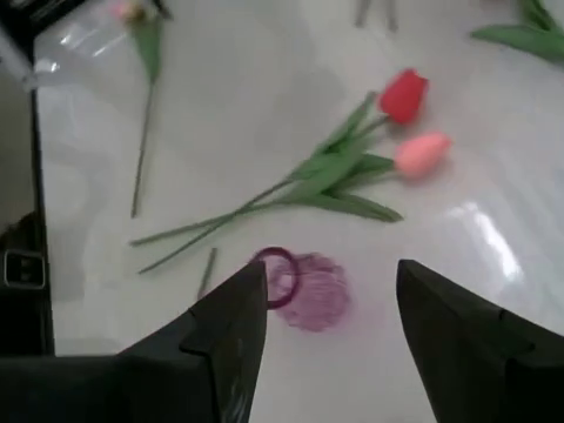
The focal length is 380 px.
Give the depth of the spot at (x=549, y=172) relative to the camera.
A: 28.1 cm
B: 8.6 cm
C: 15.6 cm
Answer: A: 28.1 cm
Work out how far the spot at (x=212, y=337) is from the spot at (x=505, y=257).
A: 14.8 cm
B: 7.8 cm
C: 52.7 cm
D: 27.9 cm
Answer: D: 27.9 cm
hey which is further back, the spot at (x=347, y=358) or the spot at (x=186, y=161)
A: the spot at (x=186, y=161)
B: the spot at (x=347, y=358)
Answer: A: the spot at (x=186, y=161)
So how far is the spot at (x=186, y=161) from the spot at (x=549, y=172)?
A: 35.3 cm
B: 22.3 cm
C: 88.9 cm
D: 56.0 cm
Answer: A: 35.3 cm
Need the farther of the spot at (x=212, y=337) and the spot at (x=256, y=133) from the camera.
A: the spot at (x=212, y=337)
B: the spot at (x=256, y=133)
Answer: B: the spot at (x=256, y=133)
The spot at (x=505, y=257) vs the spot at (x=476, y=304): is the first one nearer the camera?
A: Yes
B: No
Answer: B: No
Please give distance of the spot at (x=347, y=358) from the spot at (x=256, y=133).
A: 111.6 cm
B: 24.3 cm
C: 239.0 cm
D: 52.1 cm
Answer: B: 24.3 cm
